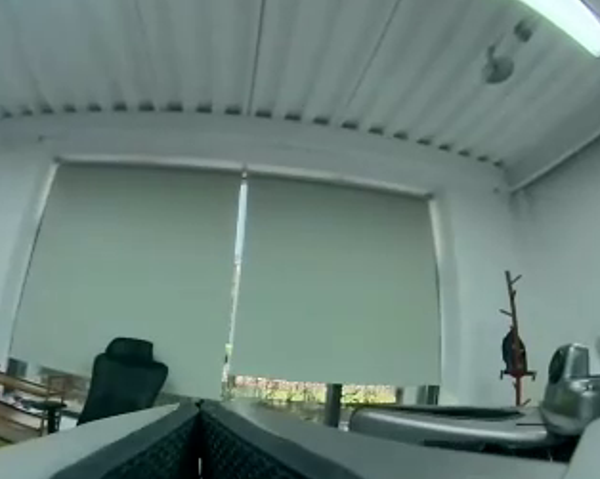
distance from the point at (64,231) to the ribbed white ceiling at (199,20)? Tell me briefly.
Best guess: 1.84 m.
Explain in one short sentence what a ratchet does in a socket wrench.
It lets the handle swing back freely in one direction while turning the fastener in the other.
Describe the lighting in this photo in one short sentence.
The room is rather dim, with a bright ceiling light at the top right and daylight showing around the window coverings.
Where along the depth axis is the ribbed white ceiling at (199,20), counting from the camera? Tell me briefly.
Somewhere near 1.43 m.
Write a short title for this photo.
Office corner seen from below
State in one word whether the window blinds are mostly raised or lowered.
Lowered
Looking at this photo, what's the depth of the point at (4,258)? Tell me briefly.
I'd say 1.40 m.
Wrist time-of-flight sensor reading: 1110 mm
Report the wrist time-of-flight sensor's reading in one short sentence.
The wrist time-of-flight sensor reads 1110 mm.
